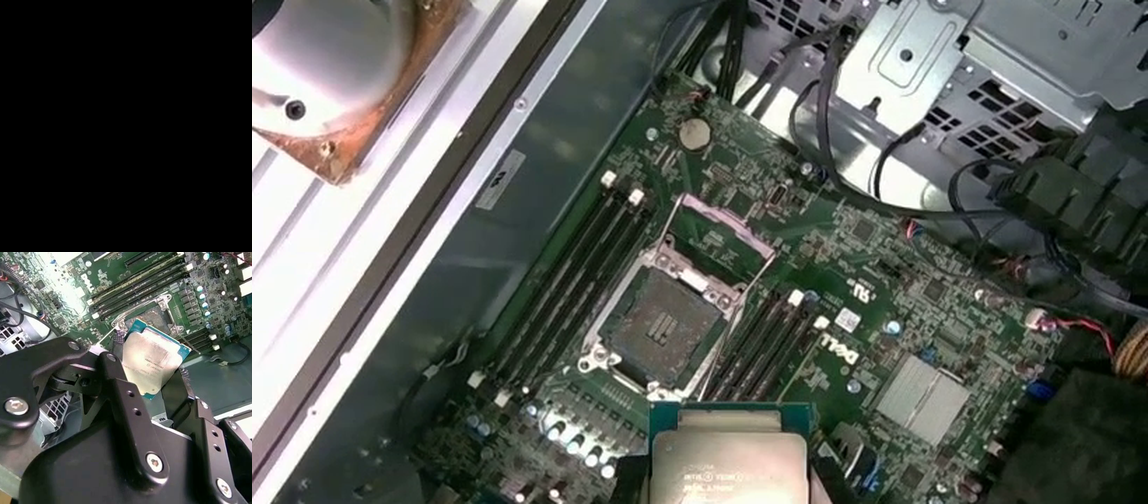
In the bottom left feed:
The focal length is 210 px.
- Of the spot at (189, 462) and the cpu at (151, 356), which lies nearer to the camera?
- The spot at (189, 462), it seems.
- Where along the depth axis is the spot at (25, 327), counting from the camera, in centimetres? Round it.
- Depth: 36 cm.
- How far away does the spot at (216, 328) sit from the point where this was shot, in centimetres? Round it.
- 33 cm from the camera.
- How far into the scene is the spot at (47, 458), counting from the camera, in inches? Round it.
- I'd estimate 2 in.
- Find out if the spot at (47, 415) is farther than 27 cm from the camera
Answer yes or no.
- yes
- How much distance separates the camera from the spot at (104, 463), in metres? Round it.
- The camera is 0.06 m from the spot at (104, 463).
